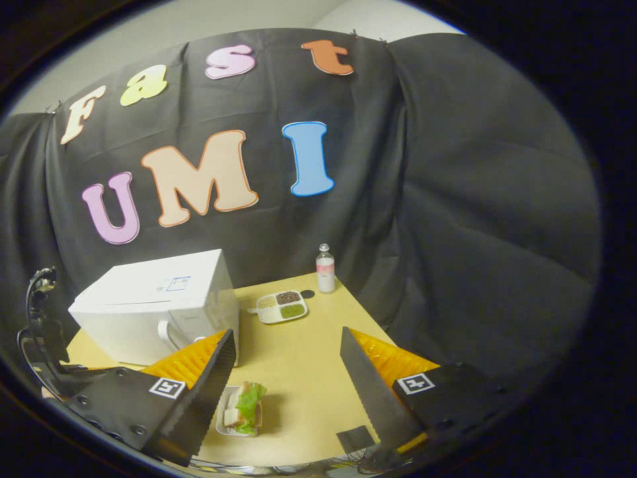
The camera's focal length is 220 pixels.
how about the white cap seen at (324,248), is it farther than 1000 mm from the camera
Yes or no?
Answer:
No
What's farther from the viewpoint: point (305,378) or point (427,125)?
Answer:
Point (427,125)
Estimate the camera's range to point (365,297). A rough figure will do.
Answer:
910 mm
